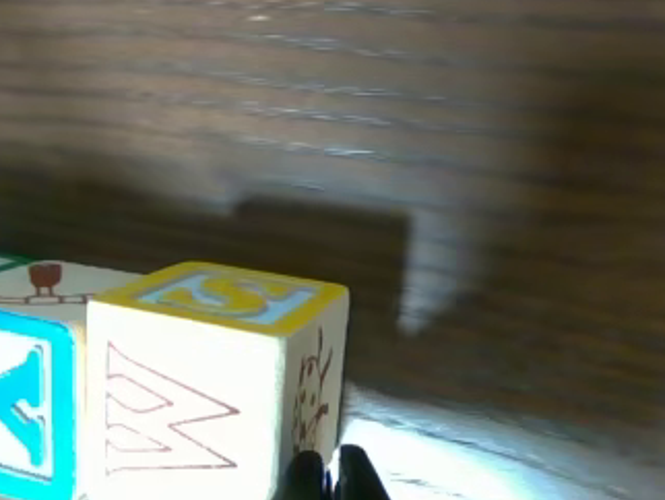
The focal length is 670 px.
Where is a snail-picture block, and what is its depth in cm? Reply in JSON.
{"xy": [215, 335], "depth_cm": 8.3}
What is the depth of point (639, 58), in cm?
9.1
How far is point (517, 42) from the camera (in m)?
0.095
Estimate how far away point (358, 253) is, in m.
0.108
